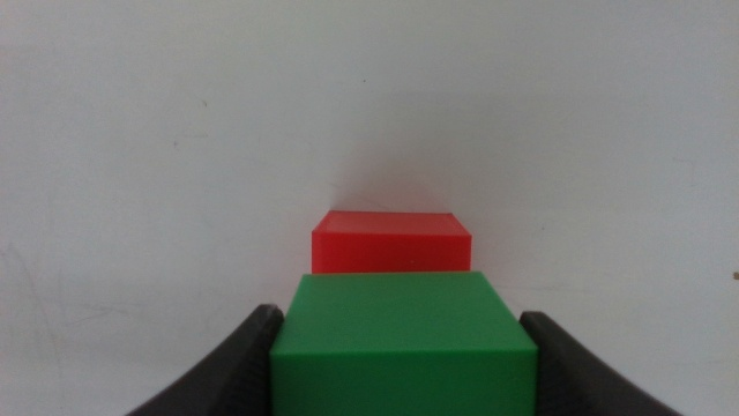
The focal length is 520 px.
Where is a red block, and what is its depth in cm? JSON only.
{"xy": [365, 242], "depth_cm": 17.2}
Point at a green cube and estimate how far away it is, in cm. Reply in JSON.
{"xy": [407, 344], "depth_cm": 10.4}
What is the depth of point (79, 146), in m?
0.21
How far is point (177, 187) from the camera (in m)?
0.21
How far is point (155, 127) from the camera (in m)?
0.20
